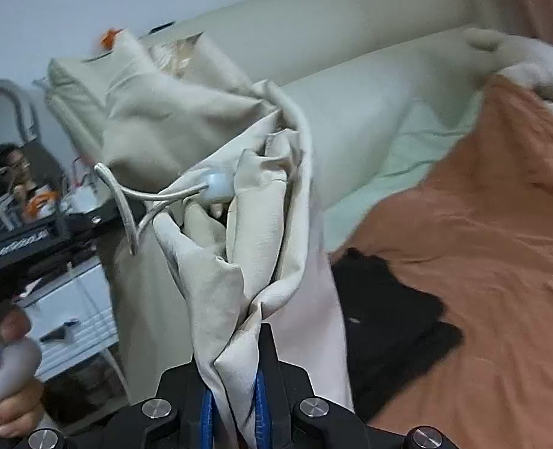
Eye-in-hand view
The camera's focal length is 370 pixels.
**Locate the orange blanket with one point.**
x=544, y=260

